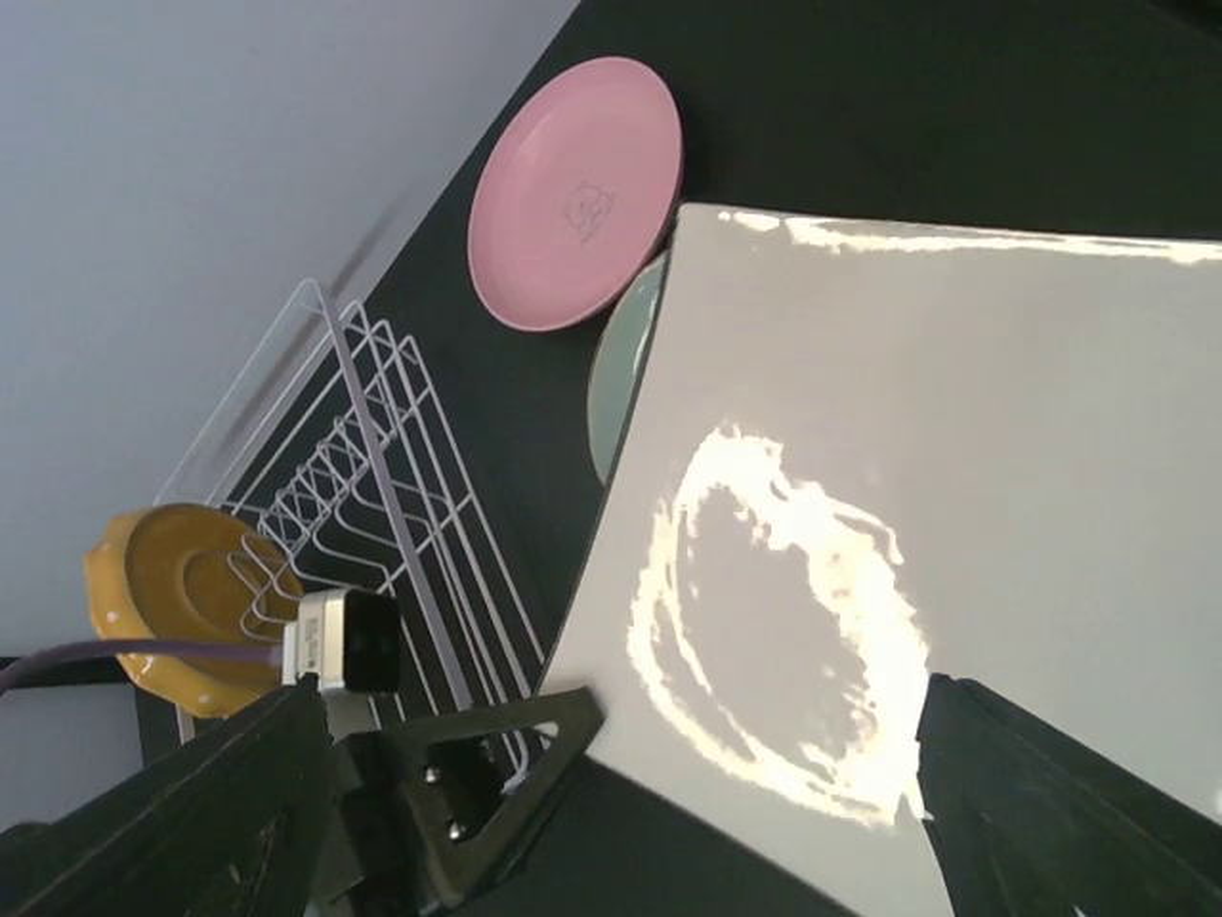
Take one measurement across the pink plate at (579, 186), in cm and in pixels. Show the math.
Actual size ≈ 19.7 cm
Edge pixels: (511, 325), (640, 66)
Size in the image = √((640 - 511)² + (325 - 66)²) = 289 px
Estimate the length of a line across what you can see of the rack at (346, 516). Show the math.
Actual size ≈ 21.2 cm
Edge pixels: (229, 565), (464, 468)
Size in the image = √((464 - 229)² + (565 - 468)²) = 254 px
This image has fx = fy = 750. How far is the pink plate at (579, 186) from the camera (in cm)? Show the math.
Depth = focal length × actual size / size in the image = 750 × 19.7 / 289 = 51.1 cm
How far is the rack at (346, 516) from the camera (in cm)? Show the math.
Depth = focal length × actual size / size in the image = 750 × 21.2 / 254 = 62.6 cm
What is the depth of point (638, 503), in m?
0.276
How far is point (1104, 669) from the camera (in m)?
0.195
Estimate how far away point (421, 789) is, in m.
0.267
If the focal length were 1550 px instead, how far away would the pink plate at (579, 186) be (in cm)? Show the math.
Depth = focal length × actual size / size in the image = 1550 × 19.7 / 289 = 105.7 cm
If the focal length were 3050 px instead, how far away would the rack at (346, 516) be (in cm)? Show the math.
Depth = focal length × actual size / size in the image = 3050 × 21.2 / 254 = 254.6 cm
